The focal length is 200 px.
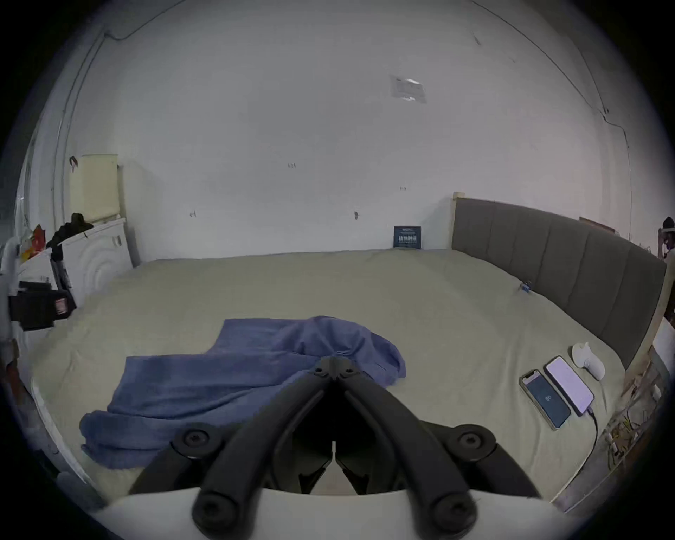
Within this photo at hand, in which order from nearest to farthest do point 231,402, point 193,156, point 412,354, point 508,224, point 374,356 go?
1. point 231,402
2. point 374,356
3. point 412,354
4. point 508,224
5. point 193,156

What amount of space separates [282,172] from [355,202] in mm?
422

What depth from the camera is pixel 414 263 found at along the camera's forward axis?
2.701 ft

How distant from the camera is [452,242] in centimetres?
103.2

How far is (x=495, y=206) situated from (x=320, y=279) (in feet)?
2.699

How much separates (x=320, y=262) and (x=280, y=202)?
1.358 feet

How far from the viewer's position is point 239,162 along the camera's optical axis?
896mm

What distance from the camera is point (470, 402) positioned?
233mm

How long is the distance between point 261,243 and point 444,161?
118.5cm

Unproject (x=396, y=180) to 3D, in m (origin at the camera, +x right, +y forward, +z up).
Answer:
(0.322, 1.005, 0.496)

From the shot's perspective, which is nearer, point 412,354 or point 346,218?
point 412,354

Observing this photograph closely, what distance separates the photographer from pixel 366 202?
103.8 cm

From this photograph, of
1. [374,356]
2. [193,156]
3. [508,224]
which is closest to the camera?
[374,356]

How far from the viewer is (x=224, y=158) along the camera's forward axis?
87.6 centimetres

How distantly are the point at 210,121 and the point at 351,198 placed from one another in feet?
3.153

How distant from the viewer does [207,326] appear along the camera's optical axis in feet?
1.385

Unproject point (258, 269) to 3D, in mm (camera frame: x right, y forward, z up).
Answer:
(-339, 809, 3)

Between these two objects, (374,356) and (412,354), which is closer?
(374,356)

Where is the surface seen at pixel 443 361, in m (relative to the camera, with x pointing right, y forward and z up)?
(0.204, 0.325, -0.176)

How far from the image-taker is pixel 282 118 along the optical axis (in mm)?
832

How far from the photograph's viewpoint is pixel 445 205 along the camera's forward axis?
1069 millimetres

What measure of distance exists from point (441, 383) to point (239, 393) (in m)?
0.329

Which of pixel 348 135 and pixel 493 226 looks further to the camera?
pixel 348 135
